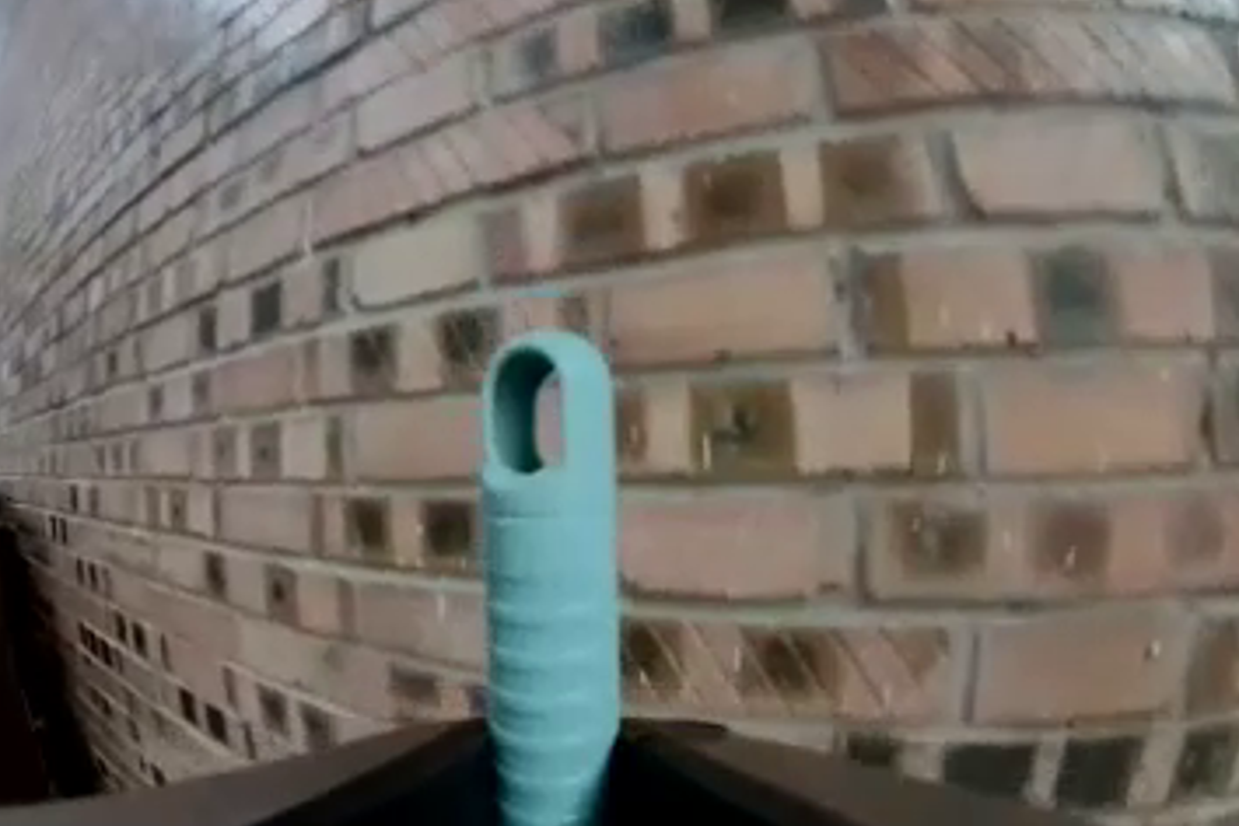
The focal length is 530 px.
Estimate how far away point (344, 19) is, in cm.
35.8
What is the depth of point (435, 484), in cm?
32.4
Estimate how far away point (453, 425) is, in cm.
31.6
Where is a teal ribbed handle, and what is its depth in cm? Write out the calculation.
Position in the image: (547, 519)
Edges: (487, 615), (617, 612)
Span in the image = √((617 - 487)² + (615 - 612)²) = 130 px
Actual span ≈ 2.3 cm
Distance = focal length × actual span / span in the image = 530 × 2.3 / 130 = 9.4 cm
